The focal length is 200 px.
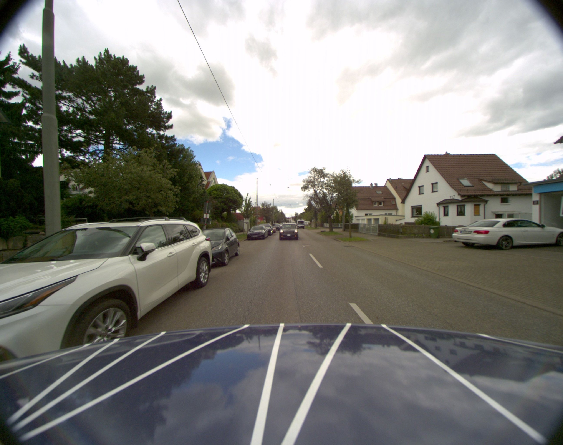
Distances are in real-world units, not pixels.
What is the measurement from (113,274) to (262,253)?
888 centimetres

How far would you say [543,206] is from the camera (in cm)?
1081

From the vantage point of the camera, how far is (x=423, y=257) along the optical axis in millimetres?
8829

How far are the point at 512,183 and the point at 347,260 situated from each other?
1001 inches

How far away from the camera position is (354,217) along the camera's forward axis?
47406 mm

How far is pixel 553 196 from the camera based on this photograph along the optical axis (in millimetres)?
10812

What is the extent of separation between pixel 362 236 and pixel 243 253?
13.4 meters

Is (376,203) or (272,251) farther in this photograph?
(376,203)

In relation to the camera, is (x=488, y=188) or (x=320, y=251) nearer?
(x=320, y=251)

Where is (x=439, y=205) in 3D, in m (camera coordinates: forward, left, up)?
(23.61, -18.73, 2.30)

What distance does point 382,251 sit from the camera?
35.3ft

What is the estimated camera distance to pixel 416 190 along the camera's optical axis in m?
27.2

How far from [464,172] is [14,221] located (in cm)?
3469

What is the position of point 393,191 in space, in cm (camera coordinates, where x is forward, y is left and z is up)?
(4764, -2681, 793)

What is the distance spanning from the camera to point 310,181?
25975 millimetres

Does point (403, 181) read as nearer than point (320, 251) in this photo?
No

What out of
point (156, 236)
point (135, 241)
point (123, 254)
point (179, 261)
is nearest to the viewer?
point (123, 254)

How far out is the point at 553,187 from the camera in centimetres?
1012

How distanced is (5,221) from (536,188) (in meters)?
23.2

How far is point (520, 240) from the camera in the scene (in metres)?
8.78

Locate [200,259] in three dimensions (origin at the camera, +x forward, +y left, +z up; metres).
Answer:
(4.99, 2.06, -0.89)

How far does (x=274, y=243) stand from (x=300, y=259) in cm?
729

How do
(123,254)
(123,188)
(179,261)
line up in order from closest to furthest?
(123,254)
(179,261)
(123,188)
